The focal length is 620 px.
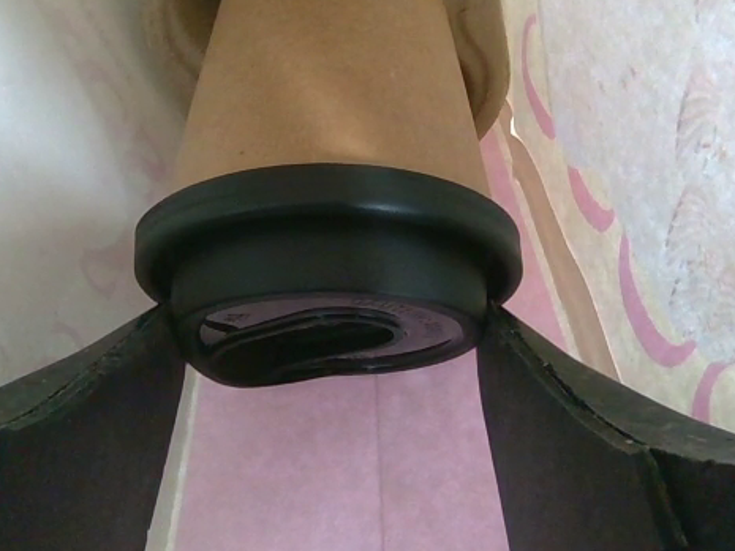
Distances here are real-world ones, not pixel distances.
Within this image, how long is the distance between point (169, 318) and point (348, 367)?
0.153 ft

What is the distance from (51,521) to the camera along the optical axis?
8.2cm

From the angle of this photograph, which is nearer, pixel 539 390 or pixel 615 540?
pixel 615 540

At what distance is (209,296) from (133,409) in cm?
2.3

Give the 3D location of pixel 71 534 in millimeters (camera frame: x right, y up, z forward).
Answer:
(-41, -36, 87)

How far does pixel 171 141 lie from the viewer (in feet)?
0.790

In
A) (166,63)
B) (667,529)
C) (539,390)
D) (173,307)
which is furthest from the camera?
(166,63)

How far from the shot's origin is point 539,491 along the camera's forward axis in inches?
3.65

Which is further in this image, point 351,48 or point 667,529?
point 351,48

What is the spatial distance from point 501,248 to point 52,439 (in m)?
0.085

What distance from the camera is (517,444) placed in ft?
0.347

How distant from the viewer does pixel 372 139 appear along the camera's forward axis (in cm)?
12.3

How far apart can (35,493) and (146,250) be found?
0.053m

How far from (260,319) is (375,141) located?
0.138ft

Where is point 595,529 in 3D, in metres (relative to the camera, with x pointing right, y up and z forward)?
(0.025, -0.028, 0.072)

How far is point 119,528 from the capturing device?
102 millimetres

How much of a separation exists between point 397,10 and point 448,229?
0.062m

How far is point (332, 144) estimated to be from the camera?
12.0 cm

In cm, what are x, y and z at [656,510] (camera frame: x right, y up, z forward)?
(2.6, -2.1, 5.7)

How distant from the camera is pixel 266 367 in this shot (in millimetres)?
147

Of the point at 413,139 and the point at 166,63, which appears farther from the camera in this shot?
the point at 166,63

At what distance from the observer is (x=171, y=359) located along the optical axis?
0.430 ft

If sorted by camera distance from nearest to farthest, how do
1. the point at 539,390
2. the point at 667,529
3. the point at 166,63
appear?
the point at 667,529 → the point at 539,390 → the point at 166,63
